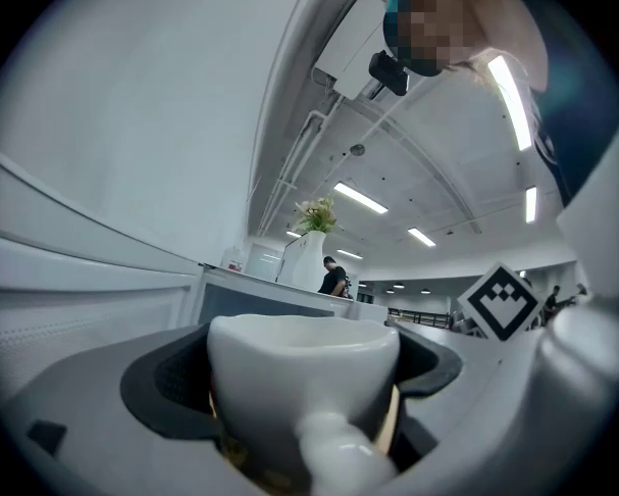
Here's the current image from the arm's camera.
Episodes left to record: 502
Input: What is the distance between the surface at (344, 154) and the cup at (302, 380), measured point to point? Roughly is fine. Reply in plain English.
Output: Straight line: 3.5 metres.
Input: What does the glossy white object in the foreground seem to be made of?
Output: Glazed ceramic, by the look of it
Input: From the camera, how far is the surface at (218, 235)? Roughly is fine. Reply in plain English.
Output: About 1.3 metres from the camera.
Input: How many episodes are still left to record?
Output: 502 episodes
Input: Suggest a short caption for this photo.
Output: Wide-angle gripper view in a bright indoor space
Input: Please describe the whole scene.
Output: A fisheye view shows a white cup with a handle close to the camera, between dark gripper parts. Behind it are a counter, a white vase of flowers and a few people in a bright room with strip lights and exposed pipes on the ceiling. Someone leans in at the top right with their face blurred out, and a black-and-white patterned marker sits on the right.
